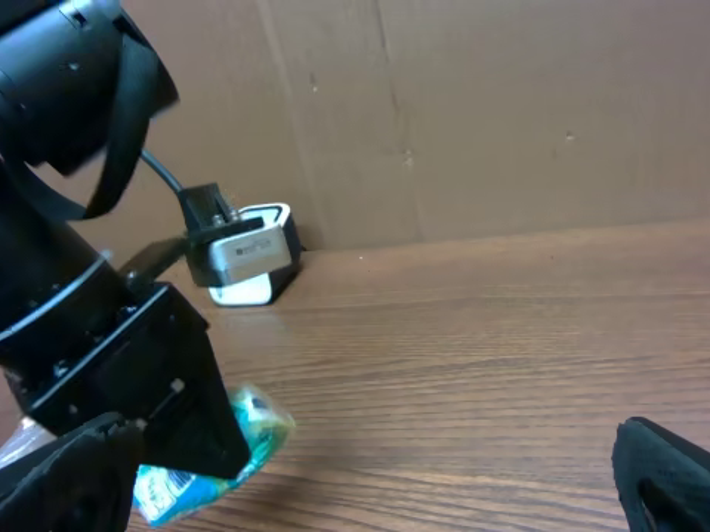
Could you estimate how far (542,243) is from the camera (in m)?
0.563

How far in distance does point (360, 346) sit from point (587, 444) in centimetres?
21.9

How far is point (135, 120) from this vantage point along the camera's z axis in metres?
0.180

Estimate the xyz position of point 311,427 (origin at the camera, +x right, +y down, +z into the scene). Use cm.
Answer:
(-3.3, 12.6, 37.5)

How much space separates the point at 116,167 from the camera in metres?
0.182

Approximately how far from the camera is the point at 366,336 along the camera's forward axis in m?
0.471

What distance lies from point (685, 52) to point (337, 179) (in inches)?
16.45

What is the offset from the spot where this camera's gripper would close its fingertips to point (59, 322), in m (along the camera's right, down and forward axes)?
(-0.116, -0.013, 0.091)

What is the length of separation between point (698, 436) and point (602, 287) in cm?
19.1

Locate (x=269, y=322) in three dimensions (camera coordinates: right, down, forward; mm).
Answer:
(-93, 64, 544)

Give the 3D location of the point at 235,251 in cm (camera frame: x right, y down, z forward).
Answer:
(-5.7, -0.7, 23.5)

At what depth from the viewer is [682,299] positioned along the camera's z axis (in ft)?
1.319

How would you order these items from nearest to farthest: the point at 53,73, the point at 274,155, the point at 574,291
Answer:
1. the point at 53,73
2. the point at 574,291
3. the point at 274,155

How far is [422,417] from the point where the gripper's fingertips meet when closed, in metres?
0.275

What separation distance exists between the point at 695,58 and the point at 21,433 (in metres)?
0.696

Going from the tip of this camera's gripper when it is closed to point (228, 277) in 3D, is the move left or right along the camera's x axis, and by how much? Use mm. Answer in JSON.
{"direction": "left", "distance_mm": 66}

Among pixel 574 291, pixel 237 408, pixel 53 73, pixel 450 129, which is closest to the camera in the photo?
pixel 53 73

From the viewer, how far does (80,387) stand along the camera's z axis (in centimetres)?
17.8

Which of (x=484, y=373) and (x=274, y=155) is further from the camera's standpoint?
(x=274, y=155)

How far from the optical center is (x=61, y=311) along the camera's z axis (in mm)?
185

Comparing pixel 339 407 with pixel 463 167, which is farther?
pixel 463 167

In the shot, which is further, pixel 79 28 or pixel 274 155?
pixel 274 155

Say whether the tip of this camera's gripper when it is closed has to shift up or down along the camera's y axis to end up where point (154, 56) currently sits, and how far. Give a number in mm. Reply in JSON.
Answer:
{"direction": "up", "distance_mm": 113}

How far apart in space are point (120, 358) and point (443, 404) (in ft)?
0.801

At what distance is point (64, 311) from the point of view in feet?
0.610

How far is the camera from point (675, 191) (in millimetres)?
520

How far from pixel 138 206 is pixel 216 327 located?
0.353m
